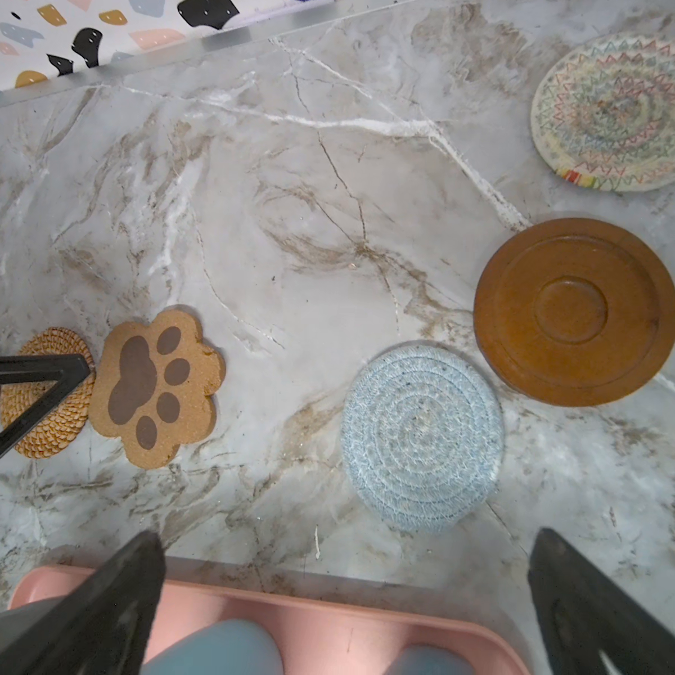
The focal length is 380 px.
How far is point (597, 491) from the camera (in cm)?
21.6
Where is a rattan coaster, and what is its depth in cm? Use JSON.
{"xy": [45, 441], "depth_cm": 32.6}
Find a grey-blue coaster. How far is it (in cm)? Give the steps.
Position in the image: (424, 427)
Edges: (341, 435), (502, 440)
Size in the image = sqrt((502 - 341)**2 + (440 - 435)**2) = 161 px
Actual size ~ 10.1 cm
Distance from the camera = focal length * actual size / size in the image = 380 * 10.1 / 161 = 23.8 cm
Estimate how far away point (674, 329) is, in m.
0.210
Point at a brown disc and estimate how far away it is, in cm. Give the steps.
Position in the image: (574, 296)
Edges: (576, 218), (576, 405)
Size in the image = 405 - 218 = 187 px
Actual size ~ 10.7 cm
Distance from the camera = focal length * actual size / size in the image = 380 * 10.7 / 187 = 21.7 cm
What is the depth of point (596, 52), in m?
0.255
